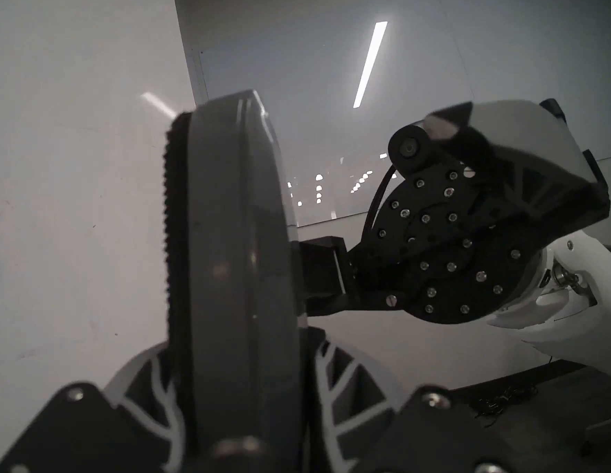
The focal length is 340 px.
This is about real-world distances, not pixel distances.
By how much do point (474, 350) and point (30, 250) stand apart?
2210 millimetres

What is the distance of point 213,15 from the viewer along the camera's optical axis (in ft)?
6.62

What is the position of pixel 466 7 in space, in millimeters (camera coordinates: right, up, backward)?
(996, 1373, -1907)

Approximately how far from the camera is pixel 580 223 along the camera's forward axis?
130 mm

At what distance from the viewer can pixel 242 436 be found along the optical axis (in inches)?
2.53

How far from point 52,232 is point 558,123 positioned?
312 mm

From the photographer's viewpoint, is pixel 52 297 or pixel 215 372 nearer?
pixel 215 372

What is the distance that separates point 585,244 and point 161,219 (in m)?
0.46

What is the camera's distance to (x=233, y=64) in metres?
2.01

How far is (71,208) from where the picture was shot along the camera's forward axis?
0.27 meters

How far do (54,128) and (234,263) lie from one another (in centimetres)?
29.7

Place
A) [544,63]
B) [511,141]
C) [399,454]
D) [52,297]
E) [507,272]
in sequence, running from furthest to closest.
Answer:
[544,63] > [52,297] > [507,272] > [511,141] > [399,454]

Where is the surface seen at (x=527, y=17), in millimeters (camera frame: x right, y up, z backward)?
(1398, 1339, -1887)

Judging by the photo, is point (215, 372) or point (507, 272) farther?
point (507, 272)

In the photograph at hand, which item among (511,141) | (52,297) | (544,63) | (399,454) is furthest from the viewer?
(544,63)

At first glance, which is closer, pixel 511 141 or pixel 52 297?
pixel 511 141

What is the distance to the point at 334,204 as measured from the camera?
1.98 metres

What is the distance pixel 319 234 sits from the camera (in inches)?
78.40

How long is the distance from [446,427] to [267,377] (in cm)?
3.8

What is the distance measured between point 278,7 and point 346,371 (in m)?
2.41

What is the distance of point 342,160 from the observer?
1971mm

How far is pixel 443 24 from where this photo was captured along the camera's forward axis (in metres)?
1.92

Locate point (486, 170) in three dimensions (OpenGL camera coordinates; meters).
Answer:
(0.047, 0.017, -0.088)
